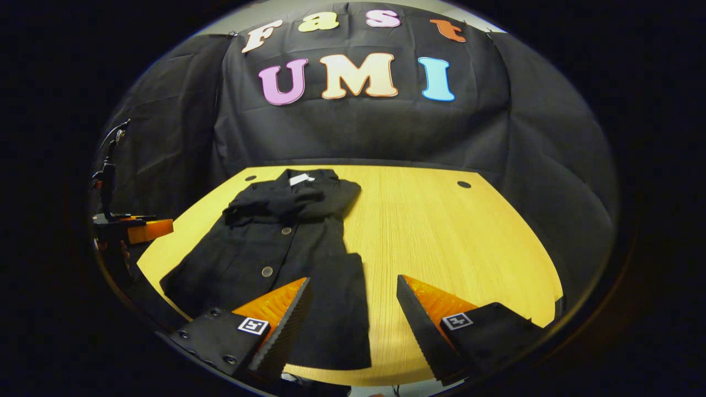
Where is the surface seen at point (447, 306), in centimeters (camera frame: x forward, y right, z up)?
(8.7, 6.1, -6.4)

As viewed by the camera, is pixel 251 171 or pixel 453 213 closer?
pixel 453 213

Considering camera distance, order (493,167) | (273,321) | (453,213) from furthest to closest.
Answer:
1. (493,167)
2. (453,213)
3. (273,321)

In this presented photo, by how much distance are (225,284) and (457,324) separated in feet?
1.082

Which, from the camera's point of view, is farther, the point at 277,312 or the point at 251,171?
the point at 251,171

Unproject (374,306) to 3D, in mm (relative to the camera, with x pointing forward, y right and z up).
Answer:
(226, 36, -146)

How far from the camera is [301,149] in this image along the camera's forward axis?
34.80 inches

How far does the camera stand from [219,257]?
11.48 inches

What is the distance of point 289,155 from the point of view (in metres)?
0.911

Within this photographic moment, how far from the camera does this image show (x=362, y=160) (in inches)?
34.64

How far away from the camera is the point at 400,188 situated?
0.541 meters

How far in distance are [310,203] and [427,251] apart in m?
0.287

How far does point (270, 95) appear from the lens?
69.7 cm

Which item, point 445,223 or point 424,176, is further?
point 424,176

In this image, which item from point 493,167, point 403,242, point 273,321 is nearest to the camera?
point 273,321

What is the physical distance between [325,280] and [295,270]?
56 mm

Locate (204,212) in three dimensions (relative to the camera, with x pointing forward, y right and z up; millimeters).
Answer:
(469, -487, 14)

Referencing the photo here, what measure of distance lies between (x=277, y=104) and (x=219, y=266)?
2.989 ft

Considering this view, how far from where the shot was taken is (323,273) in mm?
271

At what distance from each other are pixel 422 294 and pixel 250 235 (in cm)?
37.4

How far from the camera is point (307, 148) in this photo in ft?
2.880

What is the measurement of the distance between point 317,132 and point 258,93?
460 mm

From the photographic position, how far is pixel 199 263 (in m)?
0.266
